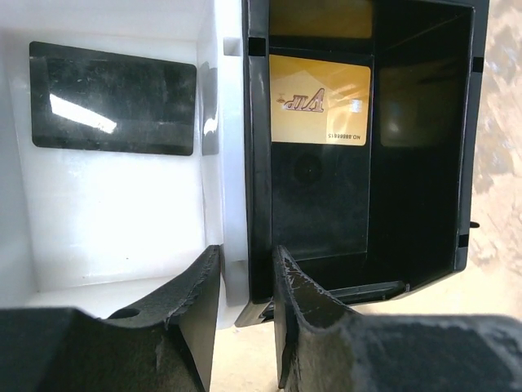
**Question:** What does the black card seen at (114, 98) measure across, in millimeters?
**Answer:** 55 mm

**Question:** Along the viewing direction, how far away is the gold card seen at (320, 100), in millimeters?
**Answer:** 216 mm

